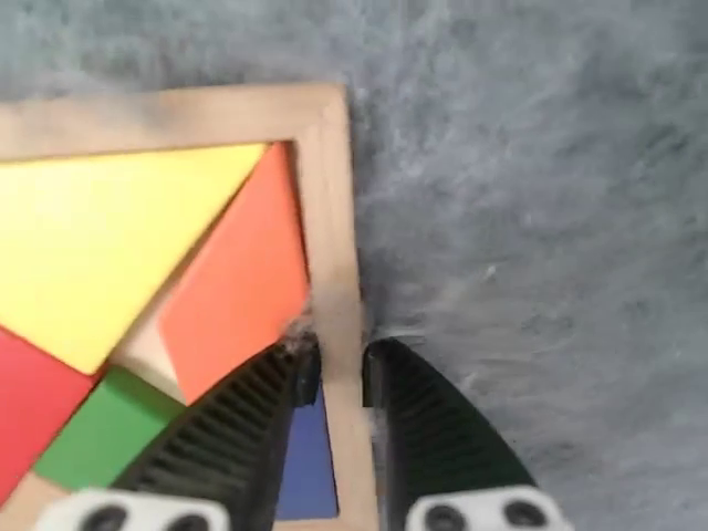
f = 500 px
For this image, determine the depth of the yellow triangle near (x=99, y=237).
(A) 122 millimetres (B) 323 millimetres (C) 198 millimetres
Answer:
A
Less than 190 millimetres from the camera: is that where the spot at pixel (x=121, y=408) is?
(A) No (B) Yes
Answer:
B
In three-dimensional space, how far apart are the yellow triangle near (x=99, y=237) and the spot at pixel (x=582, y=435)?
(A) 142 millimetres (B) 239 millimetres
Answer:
A
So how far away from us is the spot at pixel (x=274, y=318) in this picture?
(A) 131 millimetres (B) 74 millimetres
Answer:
A
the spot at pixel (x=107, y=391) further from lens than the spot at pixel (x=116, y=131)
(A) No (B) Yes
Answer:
B
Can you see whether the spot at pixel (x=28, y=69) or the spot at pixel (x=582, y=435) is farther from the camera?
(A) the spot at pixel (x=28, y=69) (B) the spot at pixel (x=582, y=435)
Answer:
B
